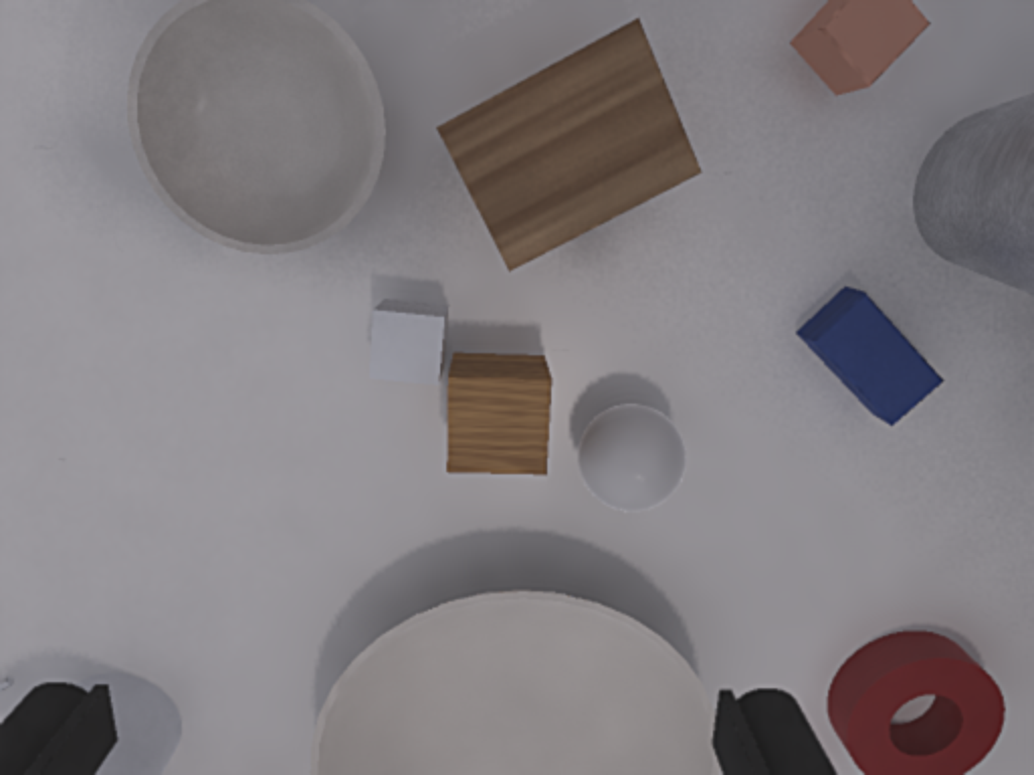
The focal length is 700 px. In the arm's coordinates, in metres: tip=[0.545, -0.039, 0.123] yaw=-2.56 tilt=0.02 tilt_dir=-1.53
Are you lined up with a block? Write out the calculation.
Block: pixel (497, 414)
Spot straight below the gripper: (457, 435)
Error right in the picture ≈ 0.014 m
Error up in the picture ≈ 0.007 m
Picture right, in the arm's axes = (cos(yaw), sin(yaw)) = (cos(-2.56), sin(-2.56)) = (-0.836, -0.549)
Picture up, in the arm's axes = (-sin(yaw), cos(yaw)) = (0.549, -0.836)
Move = error right · picture right + error up · picture up = 0.014 · (-0.836, -0.549) + 0.007 · (0.549, -0.836) = (-0.008, -0.014) m
Target = tip + move = (0.545, -0.039) + (-0.008, -0.014) = (0.537, -0.053) m
Distance to move = √((-0.008)² + (-0.014)²) = 0.016 m
Lined up (within 0.02 m)? 0.016 < 0.02, so yes
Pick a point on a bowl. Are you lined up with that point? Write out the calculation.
Bowl: pixel (255, 122)
Spot straight below the gripper: (457, 435)
Error right in the picture ≈ -0.071 m
Error up in the picture ≈ 0.100 m
Picture right, in the arm's axes = (cos(yaw), sin(yaw)) = (cos(-2.56), sin(-2.56)) = (-0.836, -0.549)
Picture up, in the arm's axes = (-sin(yaw), cos(yaw)) = (0.549, -0.836)
Move = error right · picture right + error up · picture up = -0.071 · (-0.836, -0.549) + 0.100 · (0.549, -0.836) = (0.114, -0.045) m
Target = tip + move = (0.545, -0.039) + (0.114, -0.045) = (0.659, -0.084) m
Distance to move = √(0.114² + (-0.045)²) = 0.123 m
Lined up (within 0.02 m)? 0.123 ≥ 0.02, so no
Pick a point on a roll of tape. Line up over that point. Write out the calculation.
Roll of tape: pixel (905, 677)
Spot straight below the gripper: (457, 435)
Error right in the picture ≈ 0.187 m
Error up in the picture ≈ -0.110 m
Picture right, in the arm's axes = (cos(yaw), sin(yaw)) = (cos(-2.56), sin(-2.56)) = (-0.836, -0.549)
Picture up, in the arm's axes = (-sin(yaw), cos(yaw)) = (0.549, -0.836)
Move = error right · picture right + error up · picture up = 0.187 · (-0.836, -0.549) + (-0.110) · (0.549, -0.836) = (-0.217, -0.011) m
Target = tip + move = (0.545, -0.039) + (-0.217, -0.011) = (0.328, -0.050) m
Distance to move = √((-0.217)² + (-0.011)²) = 0.217 m
Lined up before moving (within 0.02 m)? 0.217 ≥ 0.02, so no
